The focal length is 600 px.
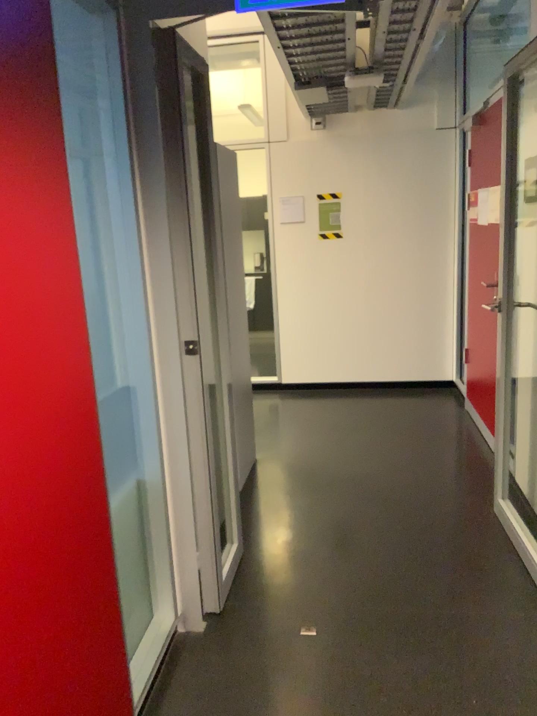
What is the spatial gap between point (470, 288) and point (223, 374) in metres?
1.96

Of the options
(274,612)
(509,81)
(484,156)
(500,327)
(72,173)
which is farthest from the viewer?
(500,327)

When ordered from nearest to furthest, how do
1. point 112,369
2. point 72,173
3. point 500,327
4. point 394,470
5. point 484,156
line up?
point 72,173 → point 112,369 → point 484,156 → point 500,327 → point 394,470

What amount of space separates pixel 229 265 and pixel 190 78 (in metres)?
1.16

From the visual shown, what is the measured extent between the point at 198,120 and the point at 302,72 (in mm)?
1396

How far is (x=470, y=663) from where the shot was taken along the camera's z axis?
200 centimetres

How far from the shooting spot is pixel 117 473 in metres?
2.10

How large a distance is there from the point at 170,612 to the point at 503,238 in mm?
2144

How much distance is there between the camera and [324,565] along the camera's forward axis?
260 centimetres

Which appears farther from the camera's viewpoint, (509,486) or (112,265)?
(509,486)

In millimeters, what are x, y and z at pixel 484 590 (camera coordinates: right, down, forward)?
(861, 954, 2385)

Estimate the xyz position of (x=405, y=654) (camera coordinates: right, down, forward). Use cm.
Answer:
(47, 104, 205)

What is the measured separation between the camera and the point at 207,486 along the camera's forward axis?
2268mm

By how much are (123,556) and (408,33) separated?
2.76m

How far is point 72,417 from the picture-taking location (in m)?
1.42

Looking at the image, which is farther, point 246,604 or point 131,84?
point 246,604

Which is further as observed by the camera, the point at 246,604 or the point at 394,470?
the point at 394,470

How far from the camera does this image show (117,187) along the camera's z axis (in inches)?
75.1

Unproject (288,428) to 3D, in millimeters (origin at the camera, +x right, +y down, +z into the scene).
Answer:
(152, 570, 4395)

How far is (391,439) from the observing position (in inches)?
160

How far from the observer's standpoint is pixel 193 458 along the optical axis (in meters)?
2.18

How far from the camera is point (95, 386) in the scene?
2.05m

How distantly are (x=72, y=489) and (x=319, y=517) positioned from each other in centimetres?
184
